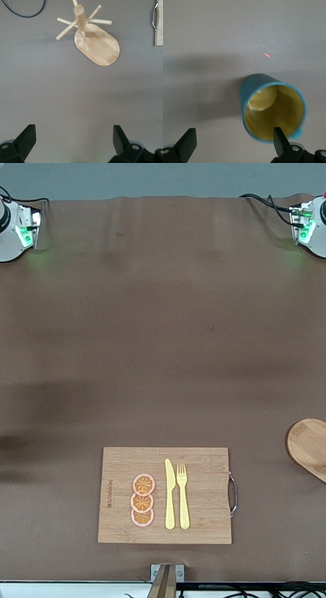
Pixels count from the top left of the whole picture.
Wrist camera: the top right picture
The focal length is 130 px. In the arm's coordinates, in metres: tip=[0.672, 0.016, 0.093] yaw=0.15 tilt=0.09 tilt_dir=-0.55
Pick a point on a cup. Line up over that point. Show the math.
Cup: at (273, 108)
Where the gripper would land: (234, 104)
Gap right in the image: about 0.073 m
Gap up in the image: about -0.005 m
Image right, in the arm's axes = (cos(yaw), sin(yaw)) = (cos(0.15), sin(0.15)) = (0.989, 0.149)
Image up, in the arm's axes = (-sin(yaw), cos(yaw)) = (-0.149, 0.989)
Move = gap right * image right + gap up * image up = 0.073 * (0.989, 0.149) + (-0.005) * (-0.149, 0.989) = (0.073, 0.006) m
Target = tip + move = (0.672, 0.016) + (0.073, 0.006) = (0.745, 0.022) m
Distance to move = sqrt(0.073^2 + 0.006^2) = 0.073 m
Lined up before moving (within 0.02 m)? 0.073 >= 0.02, so no
